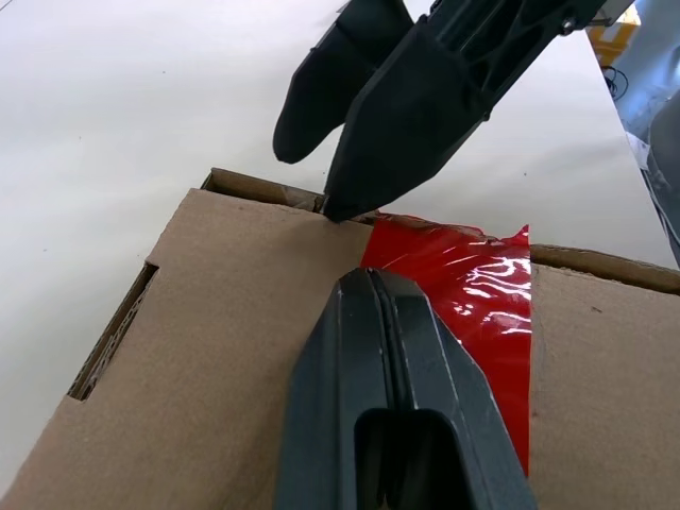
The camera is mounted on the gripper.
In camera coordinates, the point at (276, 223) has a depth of 11cm.
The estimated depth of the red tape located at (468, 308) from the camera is 10cm.
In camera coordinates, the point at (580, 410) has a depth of 9cm.
